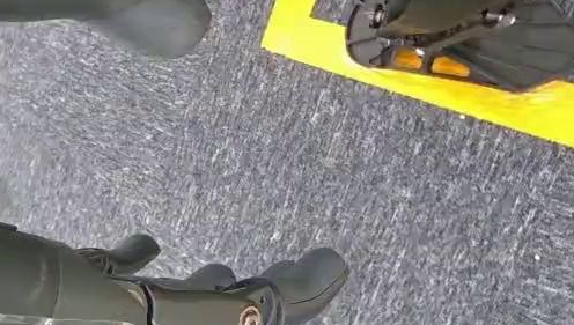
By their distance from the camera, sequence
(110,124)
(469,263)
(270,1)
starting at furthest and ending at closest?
(110,124) > (270,1) > (469,263)

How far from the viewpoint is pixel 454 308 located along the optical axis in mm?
606

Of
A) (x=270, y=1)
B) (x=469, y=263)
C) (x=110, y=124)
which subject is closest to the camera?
(x=469, y=263)

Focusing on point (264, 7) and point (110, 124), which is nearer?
point (264, 7)

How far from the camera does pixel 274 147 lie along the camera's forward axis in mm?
715

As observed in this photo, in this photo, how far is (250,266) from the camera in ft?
2.40

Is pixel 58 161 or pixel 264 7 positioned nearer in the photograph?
pixel 264 7

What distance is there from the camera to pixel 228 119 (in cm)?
75.5

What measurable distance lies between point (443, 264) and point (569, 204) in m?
0.14

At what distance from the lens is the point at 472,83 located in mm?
596

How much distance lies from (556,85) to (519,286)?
215mm

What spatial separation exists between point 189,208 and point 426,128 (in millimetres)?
377

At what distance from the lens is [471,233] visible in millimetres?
598

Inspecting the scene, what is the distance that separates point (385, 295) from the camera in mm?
642

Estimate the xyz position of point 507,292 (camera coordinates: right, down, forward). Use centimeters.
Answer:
(23.3, 13.8, 58.1)

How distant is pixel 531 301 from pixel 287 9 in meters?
0.46

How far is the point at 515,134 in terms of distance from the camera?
57.7cm

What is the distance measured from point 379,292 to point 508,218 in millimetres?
173

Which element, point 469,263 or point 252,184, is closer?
point 469,263

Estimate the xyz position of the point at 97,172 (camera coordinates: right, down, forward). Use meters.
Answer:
(-0.349, 0.020, 0.889)

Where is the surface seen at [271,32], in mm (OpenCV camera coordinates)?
(-24, -187, 720)

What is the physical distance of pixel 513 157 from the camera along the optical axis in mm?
578

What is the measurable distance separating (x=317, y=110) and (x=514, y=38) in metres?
0.24
